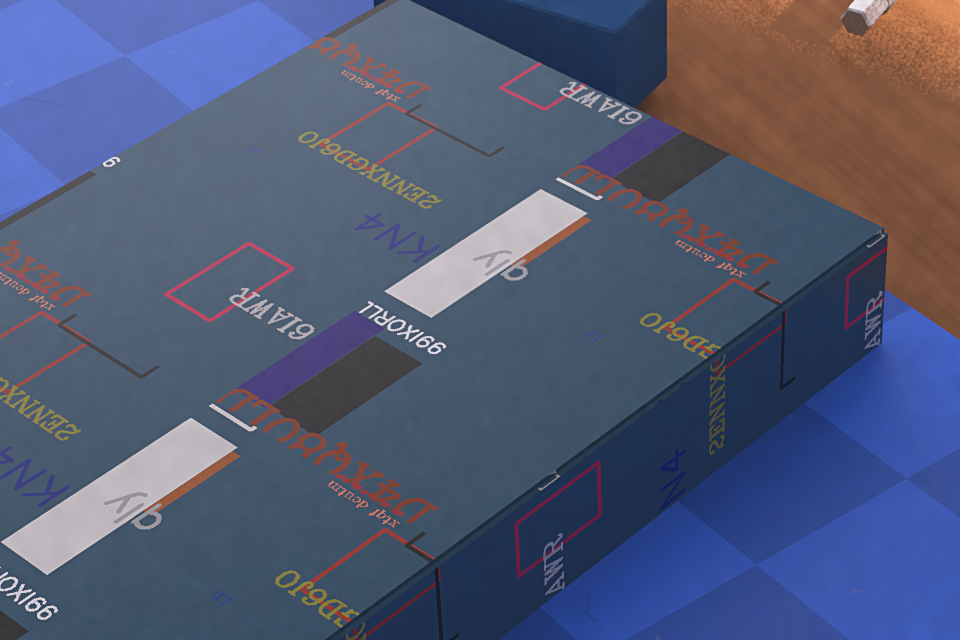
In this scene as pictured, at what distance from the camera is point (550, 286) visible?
519 mm

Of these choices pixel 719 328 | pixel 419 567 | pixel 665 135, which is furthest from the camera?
pixel 665 135

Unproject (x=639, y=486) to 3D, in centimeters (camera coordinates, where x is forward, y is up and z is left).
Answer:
(49.9, -2.9, -2.8)

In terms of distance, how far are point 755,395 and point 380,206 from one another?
0.08 meters

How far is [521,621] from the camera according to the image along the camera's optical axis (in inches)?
19.24

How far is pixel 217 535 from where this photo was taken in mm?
469

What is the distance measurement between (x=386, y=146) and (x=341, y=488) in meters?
0.10

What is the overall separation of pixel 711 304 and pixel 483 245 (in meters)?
0.05

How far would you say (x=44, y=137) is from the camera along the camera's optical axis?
613mm

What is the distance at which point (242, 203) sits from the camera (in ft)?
1.78

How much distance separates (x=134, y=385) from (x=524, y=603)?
80 millimetres

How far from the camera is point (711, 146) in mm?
552

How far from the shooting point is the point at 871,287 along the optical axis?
53.2cm

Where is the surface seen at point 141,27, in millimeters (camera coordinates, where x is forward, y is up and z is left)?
(647, 67, 78)

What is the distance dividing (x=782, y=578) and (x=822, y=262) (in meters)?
0.06

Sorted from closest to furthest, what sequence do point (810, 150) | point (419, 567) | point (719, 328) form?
point (419, 567), point (719, 328), point (810, 150)

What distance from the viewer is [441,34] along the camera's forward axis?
588mm

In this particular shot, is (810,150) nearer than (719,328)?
No

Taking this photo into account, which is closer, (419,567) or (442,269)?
(419,567)

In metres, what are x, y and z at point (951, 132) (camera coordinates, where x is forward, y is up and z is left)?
(0.604, 0.040, -0.101)

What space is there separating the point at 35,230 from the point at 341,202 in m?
0.06

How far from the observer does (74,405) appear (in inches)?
19.59
